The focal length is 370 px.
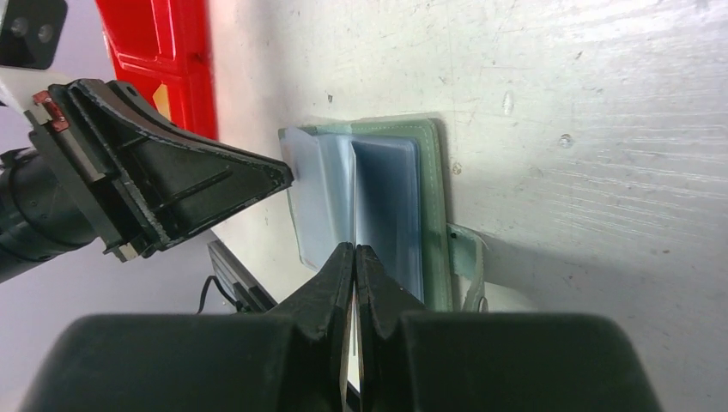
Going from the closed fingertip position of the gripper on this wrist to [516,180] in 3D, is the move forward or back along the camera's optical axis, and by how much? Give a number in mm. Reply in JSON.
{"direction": "back", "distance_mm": 29}

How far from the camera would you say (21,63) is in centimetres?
19.7

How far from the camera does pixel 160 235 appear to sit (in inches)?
8.33

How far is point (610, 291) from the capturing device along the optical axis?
10.4 centimetres

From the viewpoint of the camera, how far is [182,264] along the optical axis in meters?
0.737

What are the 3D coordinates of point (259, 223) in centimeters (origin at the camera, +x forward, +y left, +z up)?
(39.9, 10.9, -1.9)

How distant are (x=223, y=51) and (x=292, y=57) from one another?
14.8 cm

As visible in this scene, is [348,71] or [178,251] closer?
[348,71]

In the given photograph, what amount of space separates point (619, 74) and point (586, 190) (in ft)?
0.101

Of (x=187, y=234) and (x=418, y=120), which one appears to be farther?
(x=187, y=234)

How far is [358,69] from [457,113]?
0.210 ft

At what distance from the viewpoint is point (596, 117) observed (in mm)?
95

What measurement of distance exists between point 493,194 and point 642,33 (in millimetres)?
61

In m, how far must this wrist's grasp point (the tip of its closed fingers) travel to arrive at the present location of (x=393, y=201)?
0.033

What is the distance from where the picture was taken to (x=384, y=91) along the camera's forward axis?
0.539 ft

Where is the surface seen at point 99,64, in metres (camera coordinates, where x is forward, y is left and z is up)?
(0.599, 0.426, 0.229)

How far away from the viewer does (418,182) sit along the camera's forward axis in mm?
153

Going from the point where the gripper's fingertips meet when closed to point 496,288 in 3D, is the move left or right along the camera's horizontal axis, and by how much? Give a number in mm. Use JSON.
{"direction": "right", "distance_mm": 54}

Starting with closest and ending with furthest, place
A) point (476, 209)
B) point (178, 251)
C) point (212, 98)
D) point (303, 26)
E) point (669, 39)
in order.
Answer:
point (669, 39)
point (476, 209)
point (303, 26)
point (212, 98)
point (178, 251)

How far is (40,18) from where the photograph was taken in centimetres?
19.8

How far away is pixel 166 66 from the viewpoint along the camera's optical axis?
36.4 centimetres

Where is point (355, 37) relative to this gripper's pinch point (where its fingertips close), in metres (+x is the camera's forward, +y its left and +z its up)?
(0.022, -0.001, 0.096)

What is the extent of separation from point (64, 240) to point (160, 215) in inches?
2.42

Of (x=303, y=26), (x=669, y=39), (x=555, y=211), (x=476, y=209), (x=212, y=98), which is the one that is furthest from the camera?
(x=212, y=98)

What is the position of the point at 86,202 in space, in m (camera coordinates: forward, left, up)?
(0.193, 0.144, 0.001)

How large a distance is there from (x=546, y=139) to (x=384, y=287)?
0.064 meters
